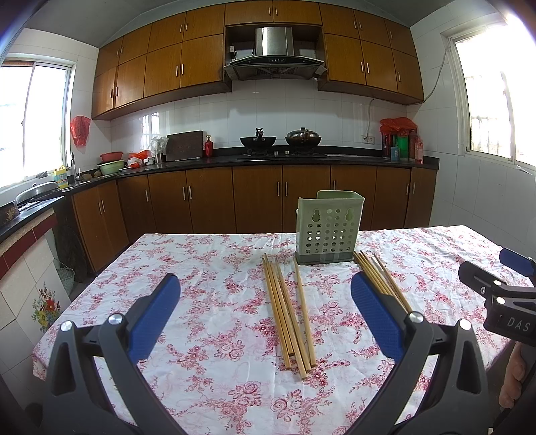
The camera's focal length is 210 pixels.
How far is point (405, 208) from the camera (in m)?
1.583
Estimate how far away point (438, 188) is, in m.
1.460
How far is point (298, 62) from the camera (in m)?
1.325
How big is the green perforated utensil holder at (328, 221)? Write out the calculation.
Physical size ≈ 15.5 cm
Opposite edges: (328, 262), (331, 190)
Apparent size = √((331 - 328)² + (262 - 190)²) = 72 px
